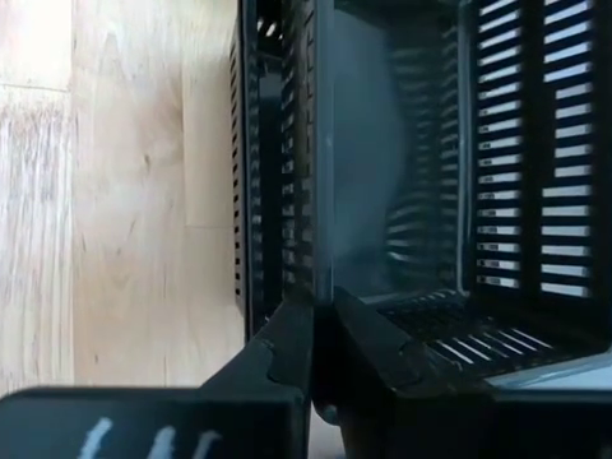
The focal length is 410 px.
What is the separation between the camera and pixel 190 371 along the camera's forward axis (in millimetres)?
176

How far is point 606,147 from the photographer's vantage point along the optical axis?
152 mm

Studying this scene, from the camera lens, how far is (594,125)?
0.510 ft

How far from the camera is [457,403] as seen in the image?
0.043 metres

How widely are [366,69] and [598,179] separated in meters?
0.095

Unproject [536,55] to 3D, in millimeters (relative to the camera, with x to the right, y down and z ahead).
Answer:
(93, -70, 174)

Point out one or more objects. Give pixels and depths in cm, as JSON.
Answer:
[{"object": "top black basket", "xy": [466, 180], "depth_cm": 19.3}]

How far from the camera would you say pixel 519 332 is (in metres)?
0.158

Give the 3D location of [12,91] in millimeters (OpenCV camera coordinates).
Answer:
(-115, -54, 153)

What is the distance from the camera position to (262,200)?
0.446 feet

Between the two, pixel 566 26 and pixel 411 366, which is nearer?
pixel 411 366

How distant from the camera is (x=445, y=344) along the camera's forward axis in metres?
0.146

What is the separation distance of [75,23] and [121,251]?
0.320 ft

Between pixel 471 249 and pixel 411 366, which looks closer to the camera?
pixel 411 366

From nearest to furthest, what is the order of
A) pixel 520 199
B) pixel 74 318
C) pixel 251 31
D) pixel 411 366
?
pixel 411 366 → pixel 251 31 → pixel 74 318 → pixel 520 199

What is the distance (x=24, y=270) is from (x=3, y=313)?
17mm

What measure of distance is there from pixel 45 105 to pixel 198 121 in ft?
0.205

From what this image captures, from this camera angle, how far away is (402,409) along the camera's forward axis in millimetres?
57
